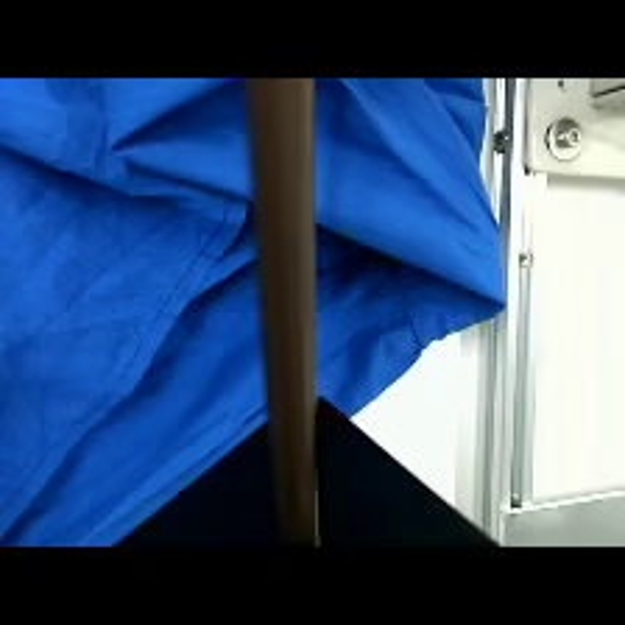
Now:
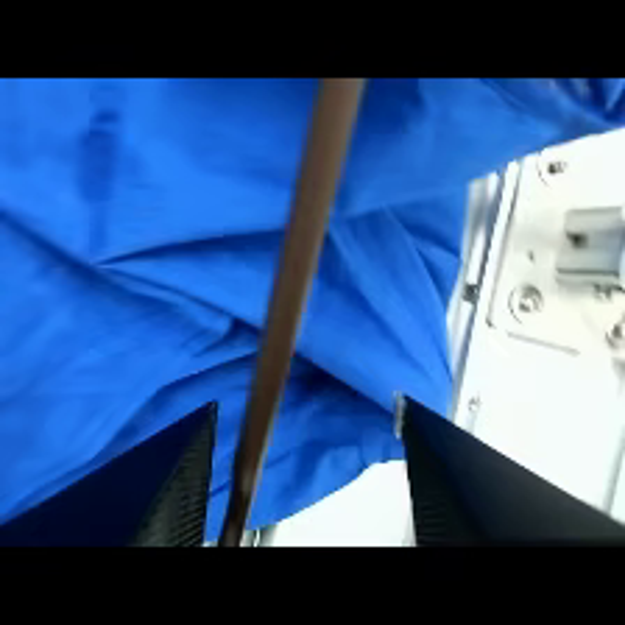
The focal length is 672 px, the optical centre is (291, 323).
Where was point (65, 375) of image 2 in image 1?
[79, 303]
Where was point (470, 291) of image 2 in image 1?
[500, 138]
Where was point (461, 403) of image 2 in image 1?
[511, 259]
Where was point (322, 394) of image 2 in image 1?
[361, 279]
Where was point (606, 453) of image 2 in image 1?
out of view
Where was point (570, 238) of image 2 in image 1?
out of view
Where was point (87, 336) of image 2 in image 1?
[94, 256]
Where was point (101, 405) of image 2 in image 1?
[127, 330]
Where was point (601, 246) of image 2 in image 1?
out of view
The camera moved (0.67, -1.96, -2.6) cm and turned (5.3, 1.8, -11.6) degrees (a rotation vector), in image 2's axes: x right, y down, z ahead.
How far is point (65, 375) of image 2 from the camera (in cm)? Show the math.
Match in image 1: (79, 303)
Lens distortion: small
With the camera's turn undone = (79, 303) rotated by (-5.3, -1.8, 11.6) degrees = (58, 320)
Parallax in y = 320 - 375 = -55 px
Pixels from centre = 320 - 323 = -3 px
Depth = (focal length * move down - pixels from centre * move ahead) / parallax = (672 * (-1.96) - (-3) * (-2.6)) / (-55) = (-1317.12 - 7.8) / (-55) = -1324.92 / (-55) = 24.1 cm
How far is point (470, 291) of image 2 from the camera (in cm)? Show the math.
Match in image 1: (500, 138)
Lens distortion: small
With the camera's turn undone = (500, 138) rotated by (-5.3, -1.8, 11.6) degrees = (499, 246)
Parallax in y = 246 - 291 = -45 px
Pixels from centre = 246 - 323 = -77 px
Depth = (focal length * move down - pixels from centre * move ahead) / parallax = (672 * (-1.96) - (-77) * (-2.6)) / (-45) = (-1317.12 - 200.2) / (-45) = -1517.32 / (-45) = 33.7 cm
